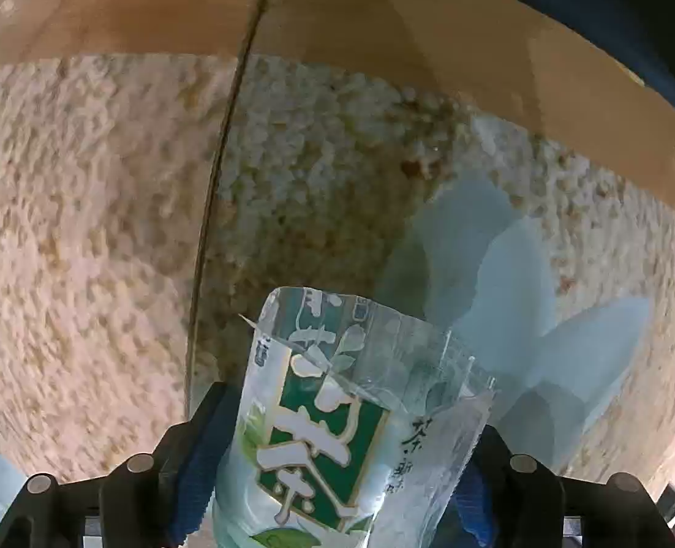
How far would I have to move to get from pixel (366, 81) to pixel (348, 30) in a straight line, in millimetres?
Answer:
19 millimetres
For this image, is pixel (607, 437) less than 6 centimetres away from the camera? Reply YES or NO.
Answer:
NO
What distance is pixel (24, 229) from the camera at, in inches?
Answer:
3.9 inches
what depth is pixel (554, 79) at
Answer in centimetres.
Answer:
11.0 centimetres
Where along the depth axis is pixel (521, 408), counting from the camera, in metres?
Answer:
0.130 metres
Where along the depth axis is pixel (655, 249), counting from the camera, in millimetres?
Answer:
126 millimetres
